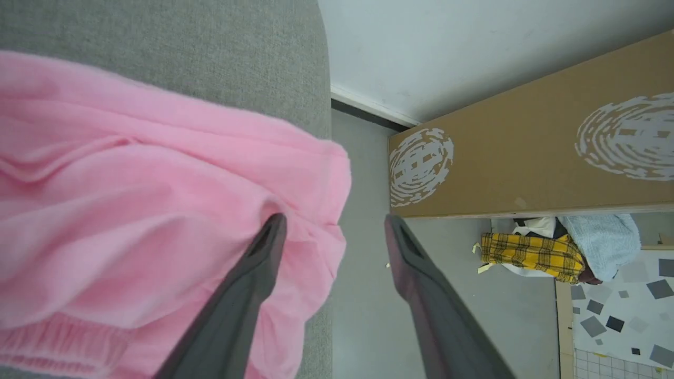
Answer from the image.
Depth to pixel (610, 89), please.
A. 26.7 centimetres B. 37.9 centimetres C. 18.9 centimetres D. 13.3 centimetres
B
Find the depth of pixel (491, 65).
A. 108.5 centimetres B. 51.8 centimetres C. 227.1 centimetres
B
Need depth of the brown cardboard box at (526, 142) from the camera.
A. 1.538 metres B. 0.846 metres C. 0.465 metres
C
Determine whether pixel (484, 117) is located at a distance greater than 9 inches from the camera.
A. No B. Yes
B
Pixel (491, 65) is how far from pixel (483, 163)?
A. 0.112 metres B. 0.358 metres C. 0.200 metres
C
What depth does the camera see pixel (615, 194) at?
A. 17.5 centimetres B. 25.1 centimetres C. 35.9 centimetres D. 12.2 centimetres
C
